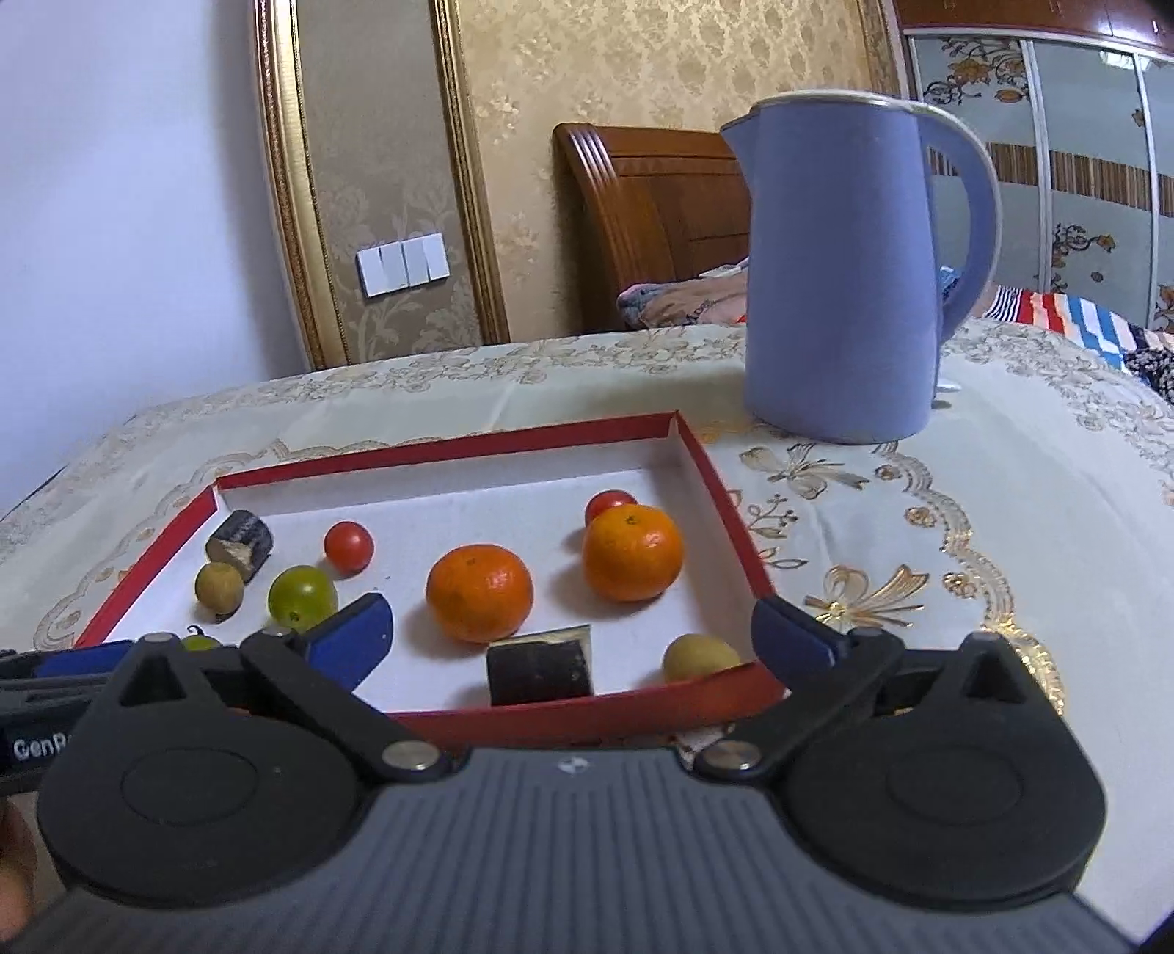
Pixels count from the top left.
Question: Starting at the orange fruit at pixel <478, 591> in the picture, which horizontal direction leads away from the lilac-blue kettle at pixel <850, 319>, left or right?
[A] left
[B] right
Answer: A

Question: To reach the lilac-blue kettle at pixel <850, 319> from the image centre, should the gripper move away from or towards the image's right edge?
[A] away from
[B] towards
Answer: B

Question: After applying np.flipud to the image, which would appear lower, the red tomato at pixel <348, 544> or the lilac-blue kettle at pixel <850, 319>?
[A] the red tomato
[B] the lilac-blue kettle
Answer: B

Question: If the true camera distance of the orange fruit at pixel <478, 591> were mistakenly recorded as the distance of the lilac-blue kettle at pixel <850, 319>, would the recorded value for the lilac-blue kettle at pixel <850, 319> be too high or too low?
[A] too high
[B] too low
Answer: B

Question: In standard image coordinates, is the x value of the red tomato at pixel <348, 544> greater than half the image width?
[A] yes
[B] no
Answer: B

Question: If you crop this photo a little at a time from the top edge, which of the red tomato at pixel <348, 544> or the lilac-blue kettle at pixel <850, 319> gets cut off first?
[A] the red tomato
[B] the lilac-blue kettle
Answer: B

